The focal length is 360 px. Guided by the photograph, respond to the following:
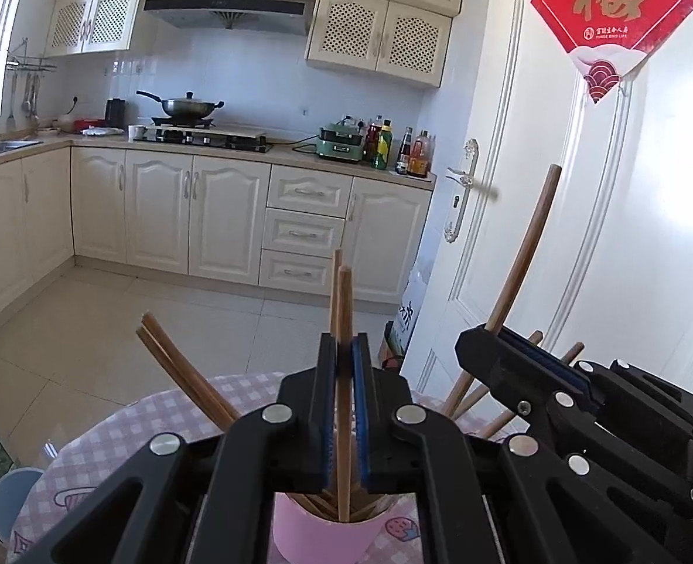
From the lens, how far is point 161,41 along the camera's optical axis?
1.705m

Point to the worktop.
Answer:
[119, 454]

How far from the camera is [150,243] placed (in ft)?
5.807

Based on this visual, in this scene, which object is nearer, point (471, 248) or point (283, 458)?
point (283, 458)

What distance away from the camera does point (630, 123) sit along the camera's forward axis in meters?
0.359

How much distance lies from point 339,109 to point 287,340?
54.46 inches

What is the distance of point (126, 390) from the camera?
1.130m

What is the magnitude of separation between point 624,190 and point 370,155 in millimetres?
1628

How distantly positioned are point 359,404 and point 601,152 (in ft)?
1.779

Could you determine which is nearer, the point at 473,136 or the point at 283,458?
the point at 283,458

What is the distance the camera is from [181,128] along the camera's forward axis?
1.646m

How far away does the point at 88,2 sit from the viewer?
4.194 feet

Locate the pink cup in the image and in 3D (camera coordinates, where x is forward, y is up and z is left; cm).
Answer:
[324, 540], at (18.7, -16.5, 1.4)

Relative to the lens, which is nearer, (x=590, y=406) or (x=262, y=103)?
(x=590, y=406)

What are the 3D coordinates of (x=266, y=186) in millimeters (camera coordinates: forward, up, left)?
(1686, 462, 390)

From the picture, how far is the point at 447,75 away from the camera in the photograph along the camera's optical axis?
1.653 metres

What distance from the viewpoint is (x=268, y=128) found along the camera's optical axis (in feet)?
6.661

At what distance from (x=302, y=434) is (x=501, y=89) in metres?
0.791

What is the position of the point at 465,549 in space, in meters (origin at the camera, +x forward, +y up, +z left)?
(0.044, -0.044, -0.019)
